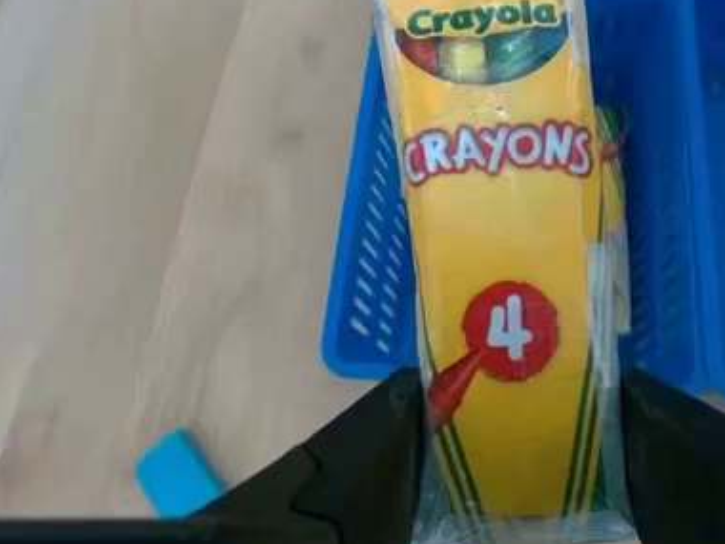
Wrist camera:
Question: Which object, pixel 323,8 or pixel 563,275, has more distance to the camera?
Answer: Of the two, pixel 323,8 and pixel 563,275, the farther is pixel 323,8.

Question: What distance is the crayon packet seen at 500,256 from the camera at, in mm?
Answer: The crayon packet seen at 500,256 is at a depth of 90 millimeters.

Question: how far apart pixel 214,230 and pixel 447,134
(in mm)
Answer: The 3D distance between pixel 214,230 and pixel 447,134 comes to 196 millimeters.

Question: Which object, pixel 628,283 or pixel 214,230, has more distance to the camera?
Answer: Of pixel 628,283 and pixel 214,230, the camera is farther from pixel 214,230.

